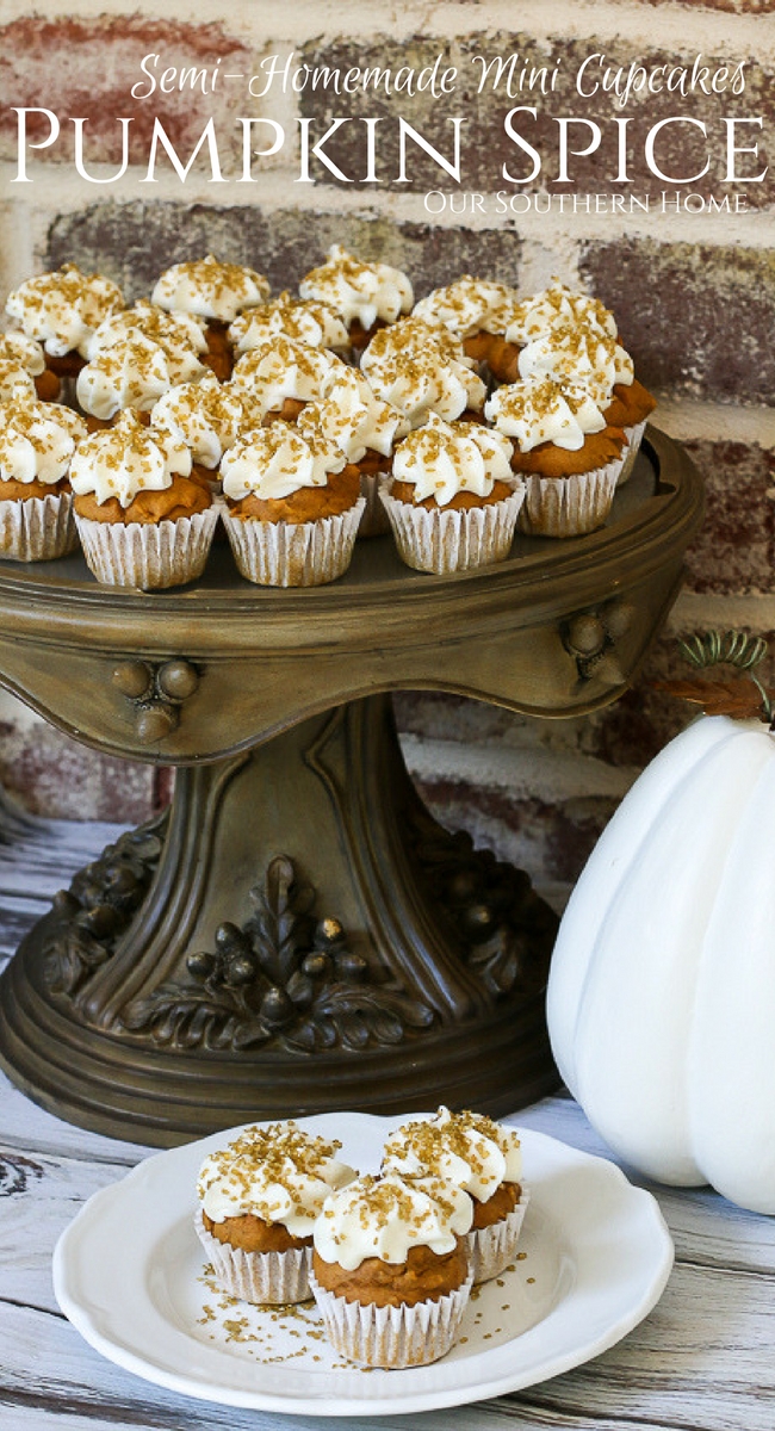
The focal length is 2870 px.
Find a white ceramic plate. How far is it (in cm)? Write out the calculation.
Pixel: (291, 1354)
Edges: (59, 1302), (668, 1272)
Span in pixels = sqrt((668 - 59)^2 + (1302 - 1272)^2) = 610 px
True span: about 18.9 cm
Depth = focal length * true span / span in pixels = 2870 * 18.9 / 610 = 88.9 cm
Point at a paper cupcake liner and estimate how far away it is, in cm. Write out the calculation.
Pixel: (392, 1326)
Edges: (323, 1326), (459, 1329)
Span in pixels = sqrt((459 - 323)^2 + (1329 - 1326)^2) = 136 px
True span: about 4.0 cm
Depth = focal length * true span / span in pixels = 2870 * 4.0 / 136 = 84.4 cm
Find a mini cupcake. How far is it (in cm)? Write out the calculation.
Pixel: (266, 1209)
Edges: (242, 1300), (291, 1121)
Span in pixels = sqrt((291 - 242)^2 + (1300 - 1121)^2) = 186 px
True span: about 5.7 cm
Depth = focal length * true span / span in pixels = 2870 * 5.7 / 186 = 88.0 cm
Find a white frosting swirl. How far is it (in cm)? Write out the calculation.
Pixel: (390, 1219)
Edges: (314, 1233), (472, 1205)
Span in pixels = sqrt((472 - 314)^2 + (1233 - 1205)^2) = 160 px
True span: about 4.8 cm
Depth = focal length * true span / span in pixels = 2870 * 4.8 / 160 = 86.1 cm
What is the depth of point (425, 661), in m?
0.919
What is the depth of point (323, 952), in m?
1.025
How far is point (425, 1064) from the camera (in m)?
1.013
